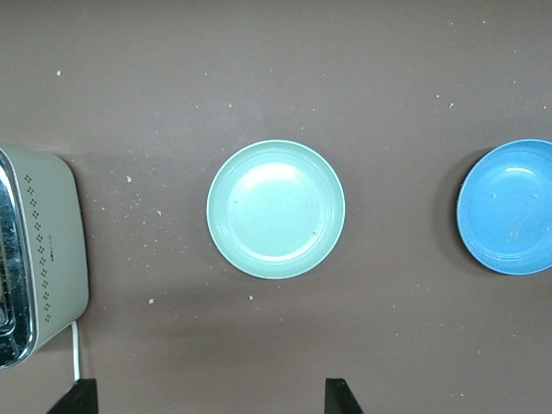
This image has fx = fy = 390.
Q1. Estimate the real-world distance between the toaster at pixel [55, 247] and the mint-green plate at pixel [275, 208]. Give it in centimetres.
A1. 30.0 cm

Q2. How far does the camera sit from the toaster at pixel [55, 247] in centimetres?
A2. 46.4 cm

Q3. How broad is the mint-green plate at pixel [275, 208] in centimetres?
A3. 20.1 cm

